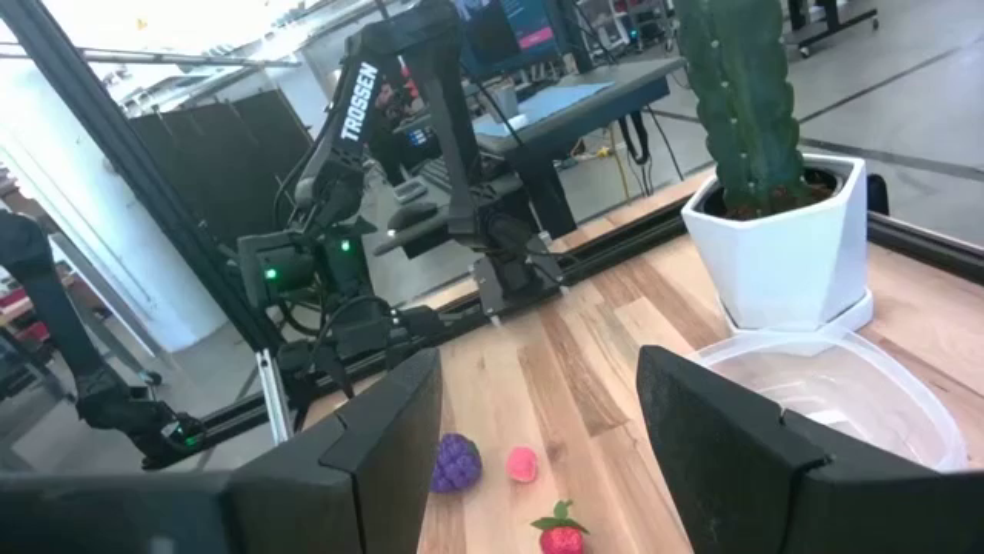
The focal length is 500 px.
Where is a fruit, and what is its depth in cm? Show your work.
Location: (455, 476)
Opposite edges: (456, 434), (456, 490)
Size in pixels = 490 - 434 = 56 px
Physical size ≈ 4.9 cm
Depth = focal length * physical size / size in pixels = 500 * 4.9 / 56 = 43.8 cm
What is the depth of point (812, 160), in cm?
45.3
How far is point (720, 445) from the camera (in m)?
0.074
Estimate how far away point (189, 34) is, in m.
4.088
